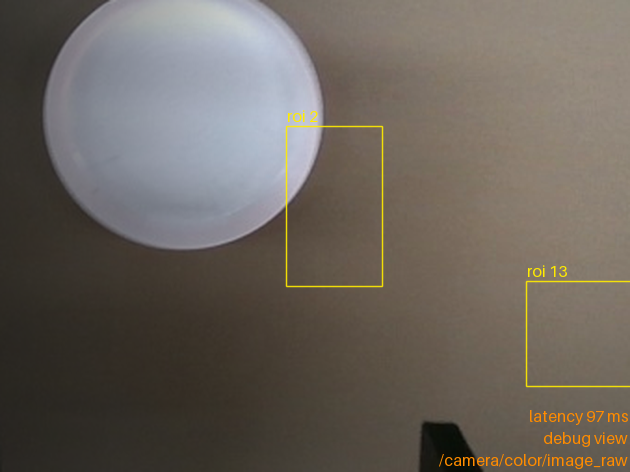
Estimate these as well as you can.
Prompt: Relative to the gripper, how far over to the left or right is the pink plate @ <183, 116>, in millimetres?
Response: 41 mm left.

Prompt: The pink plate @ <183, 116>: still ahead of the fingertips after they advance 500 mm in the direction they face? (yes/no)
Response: No.

